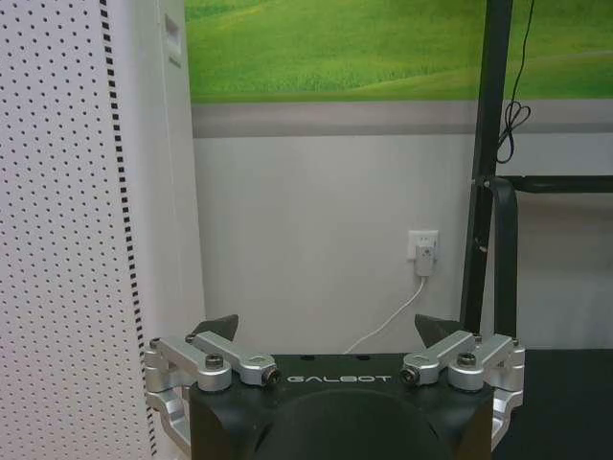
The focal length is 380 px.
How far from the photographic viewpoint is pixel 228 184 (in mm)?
1012

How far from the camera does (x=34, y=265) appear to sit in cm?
54.4

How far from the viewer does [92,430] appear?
0.60 m

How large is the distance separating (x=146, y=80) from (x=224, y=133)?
1.476ft

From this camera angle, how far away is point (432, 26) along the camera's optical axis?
3.050 ft

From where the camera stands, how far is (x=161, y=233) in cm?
59.1

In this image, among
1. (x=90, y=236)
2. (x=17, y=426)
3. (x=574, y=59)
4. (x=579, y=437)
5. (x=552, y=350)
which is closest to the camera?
(x=90, y=236)

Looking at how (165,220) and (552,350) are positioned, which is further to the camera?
(552,350)

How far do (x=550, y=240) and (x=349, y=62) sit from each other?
0.74 meters

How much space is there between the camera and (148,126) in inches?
21.39

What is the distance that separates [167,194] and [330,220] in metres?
0.51

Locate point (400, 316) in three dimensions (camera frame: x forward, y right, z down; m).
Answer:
(1.102, 0.272, 0.238)

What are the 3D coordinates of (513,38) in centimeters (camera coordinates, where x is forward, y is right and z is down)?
(94.0, 51.8, -49.3)

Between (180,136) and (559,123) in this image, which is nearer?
(180,136)

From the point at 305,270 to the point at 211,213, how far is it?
30.3cm

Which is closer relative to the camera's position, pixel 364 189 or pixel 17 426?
pixel 17 426

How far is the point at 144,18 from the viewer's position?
1.738ft

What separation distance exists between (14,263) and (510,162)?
1.10 m

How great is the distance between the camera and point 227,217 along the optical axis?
1.03m

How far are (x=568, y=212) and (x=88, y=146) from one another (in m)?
1.15

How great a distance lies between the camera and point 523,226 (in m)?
1.04

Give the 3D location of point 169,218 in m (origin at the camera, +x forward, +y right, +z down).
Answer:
(0.627, -0.230, -0.028)

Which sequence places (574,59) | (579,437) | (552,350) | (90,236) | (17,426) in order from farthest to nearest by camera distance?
1. (552,350)
2. (574,59)
3. (579,437)
4. (17,426)
5. (90,236)
